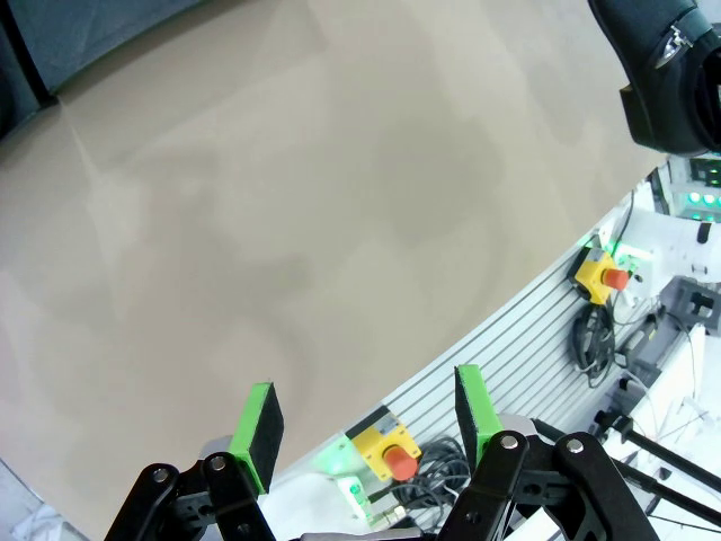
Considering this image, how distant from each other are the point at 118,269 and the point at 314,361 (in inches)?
7.63

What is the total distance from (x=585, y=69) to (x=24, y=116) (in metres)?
0.613

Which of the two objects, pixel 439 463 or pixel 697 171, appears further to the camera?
pixel 697 171

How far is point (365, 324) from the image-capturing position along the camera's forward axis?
0.390 meters

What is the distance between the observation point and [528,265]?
0.465 metres

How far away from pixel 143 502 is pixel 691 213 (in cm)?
309.9

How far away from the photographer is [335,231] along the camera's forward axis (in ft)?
1.177

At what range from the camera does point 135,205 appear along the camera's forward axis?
0.938ft

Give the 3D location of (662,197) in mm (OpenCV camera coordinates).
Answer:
(1996, -531, 2164)

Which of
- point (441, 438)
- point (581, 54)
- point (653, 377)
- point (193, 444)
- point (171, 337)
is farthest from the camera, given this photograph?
point (653, 377)

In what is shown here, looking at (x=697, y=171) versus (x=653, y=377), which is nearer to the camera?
(x=653, y=377)

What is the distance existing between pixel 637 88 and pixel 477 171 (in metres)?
0.189

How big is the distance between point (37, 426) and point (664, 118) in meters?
0.630

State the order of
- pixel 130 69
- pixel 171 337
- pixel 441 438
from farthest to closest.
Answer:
pixel 441 438
pixel 171 337
pixel 130 69

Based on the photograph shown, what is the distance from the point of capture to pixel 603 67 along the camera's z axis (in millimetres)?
462

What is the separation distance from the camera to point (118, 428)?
31.0 centimetres

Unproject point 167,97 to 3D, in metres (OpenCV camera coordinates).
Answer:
(-0.154, -0.143, 0.277)

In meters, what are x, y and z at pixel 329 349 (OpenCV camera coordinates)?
(-0.031, 0.068, 0.380)

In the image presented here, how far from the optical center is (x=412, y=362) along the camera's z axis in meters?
0.422

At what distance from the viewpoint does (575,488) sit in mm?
82

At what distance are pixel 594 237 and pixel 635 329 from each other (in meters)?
0.333

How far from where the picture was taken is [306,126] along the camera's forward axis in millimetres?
328
